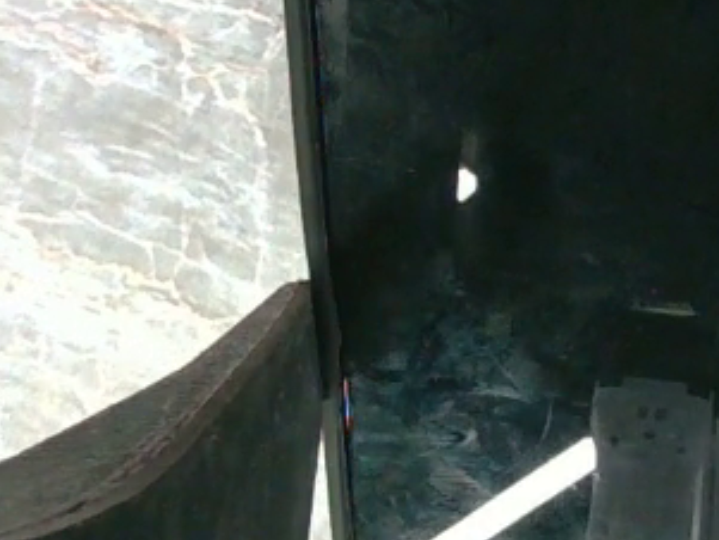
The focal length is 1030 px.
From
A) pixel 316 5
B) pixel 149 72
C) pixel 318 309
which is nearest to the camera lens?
pixel 316 5

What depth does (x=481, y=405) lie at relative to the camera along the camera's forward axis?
0.147 metres

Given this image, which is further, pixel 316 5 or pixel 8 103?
pixel 8 103

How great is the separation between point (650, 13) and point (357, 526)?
91 millimetres

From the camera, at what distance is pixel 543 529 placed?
15.6cm

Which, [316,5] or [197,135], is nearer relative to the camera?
[316,5]

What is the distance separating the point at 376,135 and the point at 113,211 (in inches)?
2.93

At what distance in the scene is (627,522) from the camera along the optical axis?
15.2cm

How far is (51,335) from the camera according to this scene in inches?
8.08

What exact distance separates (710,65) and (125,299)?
12.0 centimetres

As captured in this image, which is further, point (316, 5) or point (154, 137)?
point (154, 137)

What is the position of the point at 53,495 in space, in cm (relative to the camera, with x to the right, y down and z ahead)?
(-2.2, 1.7, 8.7)

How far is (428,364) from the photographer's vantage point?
0.145 meters

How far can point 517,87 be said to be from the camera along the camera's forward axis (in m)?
0.121

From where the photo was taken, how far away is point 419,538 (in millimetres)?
163

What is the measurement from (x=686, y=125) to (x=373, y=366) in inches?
2.17

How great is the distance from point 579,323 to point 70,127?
0.094 m

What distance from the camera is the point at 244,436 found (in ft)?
0.366

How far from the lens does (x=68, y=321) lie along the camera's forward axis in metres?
0.203

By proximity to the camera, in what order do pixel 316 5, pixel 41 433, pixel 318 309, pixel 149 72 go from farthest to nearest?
pixel 41 433 → pixel 149 72 → pixel 318 309 → pixel 316 5

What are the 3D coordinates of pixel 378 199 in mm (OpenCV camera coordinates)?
(3, -9, 133)

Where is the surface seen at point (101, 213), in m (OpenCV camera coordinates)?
(-0.042, -0.010, 0.190)

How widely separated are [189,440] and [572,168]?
55mm
